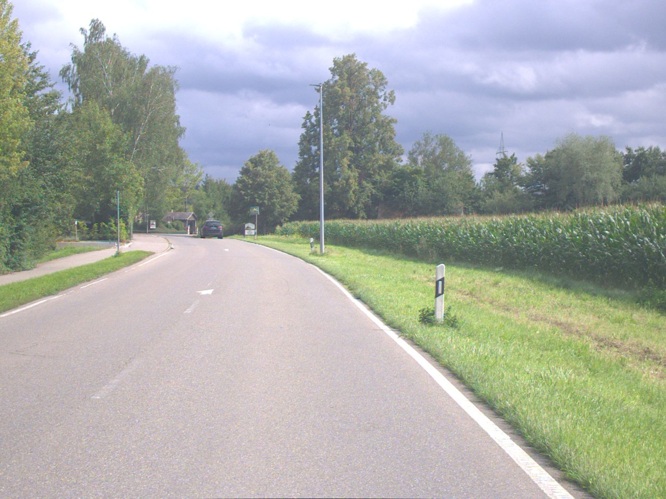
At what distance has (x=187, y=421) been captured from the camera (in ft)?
35.6

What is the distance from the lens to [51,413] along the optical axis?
37.0ft

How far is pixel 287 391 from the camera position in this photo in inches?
508

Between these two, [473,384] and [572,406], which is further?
[473,384]

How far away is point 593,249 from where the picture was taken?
39.4 meters

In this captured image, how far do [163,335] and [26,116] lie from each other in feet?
101

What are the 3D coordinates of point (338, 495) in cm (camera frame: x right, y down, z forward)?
(3, 137, 800)

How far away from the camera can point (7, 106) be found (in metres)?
46.8

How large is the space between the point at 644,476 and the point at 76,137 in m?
52.0

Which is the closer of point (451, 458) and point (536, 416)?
point (451, 458)

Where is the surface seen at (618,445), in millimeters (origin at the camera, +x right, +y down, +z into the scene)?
(1893, 1290, 9497)

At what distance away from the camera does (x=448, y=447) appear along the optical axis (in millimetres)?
9811

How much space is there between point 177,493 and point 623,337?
13391 mm

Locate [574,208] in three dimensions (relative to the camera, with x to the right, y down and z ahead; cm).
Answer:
(724, -121, 4295)

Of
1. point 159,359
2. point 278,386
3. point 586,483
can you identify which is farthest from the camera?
point 159,359

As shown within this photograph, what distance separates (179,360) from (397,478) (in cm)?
743

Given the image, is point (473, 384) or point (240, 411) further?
point (473, 384)

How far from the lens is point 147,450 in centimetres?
953

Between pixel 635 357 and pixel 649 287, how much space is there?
12.4m

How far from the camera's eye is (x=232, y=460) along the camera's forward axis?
9.15 metres

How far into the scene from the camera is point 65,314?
24.0m

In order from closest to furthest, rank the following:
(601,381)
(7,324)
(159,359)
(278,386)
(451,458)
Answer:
(451,458) < (278,386) < (601,381) < (159,359) < (7,324)

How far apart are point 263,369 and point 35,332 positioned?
618cm
